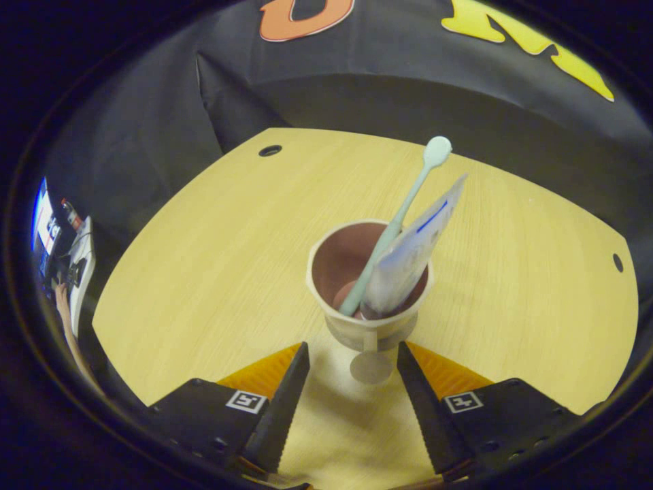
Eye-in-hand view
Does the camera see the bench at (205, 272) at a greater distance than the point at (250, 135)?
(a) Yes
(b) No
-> b
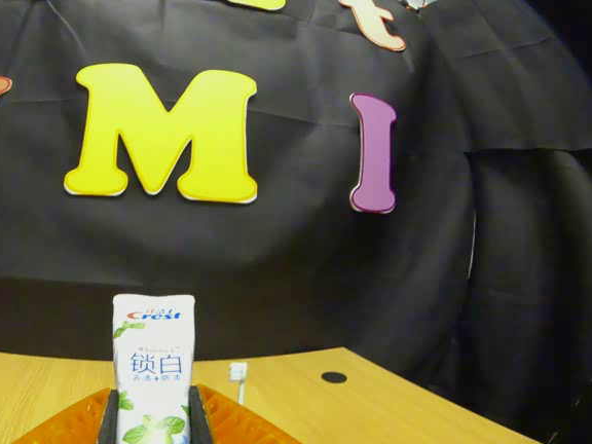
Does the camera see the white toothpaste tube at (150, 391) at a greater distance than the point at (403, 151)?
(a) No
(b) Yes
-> a
